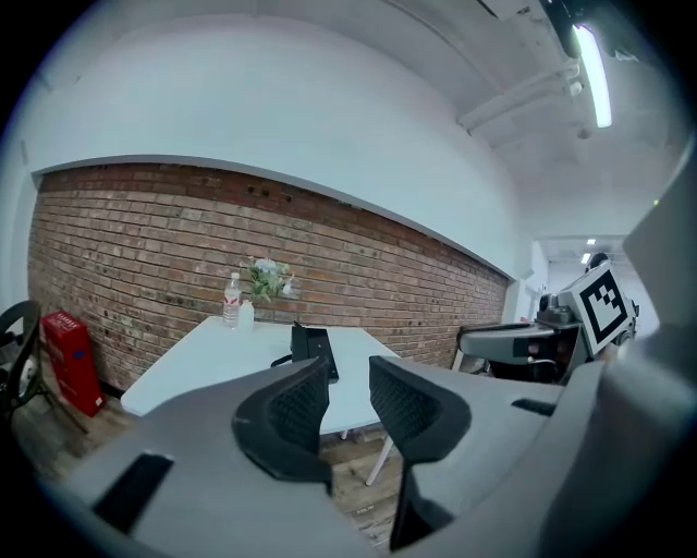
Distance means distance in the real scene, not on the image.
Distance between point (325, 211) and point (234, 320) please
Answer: 0.680 metres
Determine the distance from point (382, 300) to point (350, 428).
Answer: 0.796 metres
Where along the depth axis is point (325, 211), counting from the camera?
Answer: 0.846 metres
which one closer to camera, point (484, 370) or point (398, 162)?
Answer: point (398, 162)
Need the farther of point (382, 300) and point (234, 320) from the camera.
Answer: point (382, 300)
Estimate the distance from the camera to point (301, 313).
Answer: 0.826 metres
